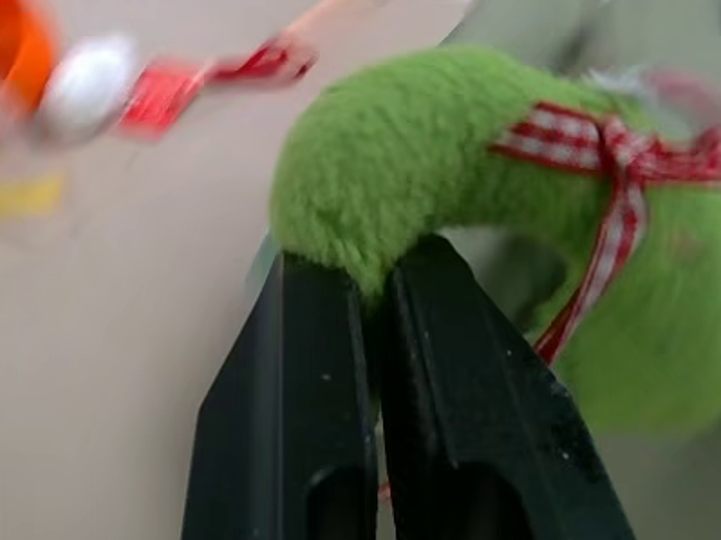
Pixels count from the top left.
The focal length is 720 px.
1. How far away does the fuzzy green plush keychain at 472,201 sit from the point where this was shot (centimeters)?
About 8.9 centimeters.
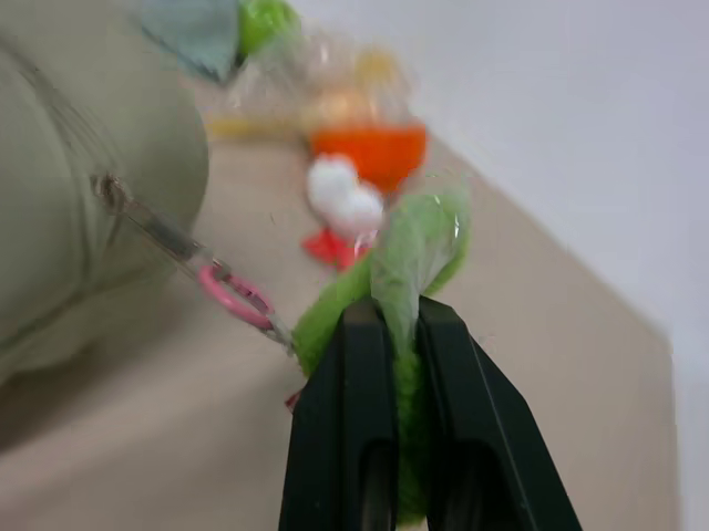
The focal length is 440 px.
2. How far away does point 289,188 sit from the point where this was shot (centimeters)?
About 39.2 centimeters.
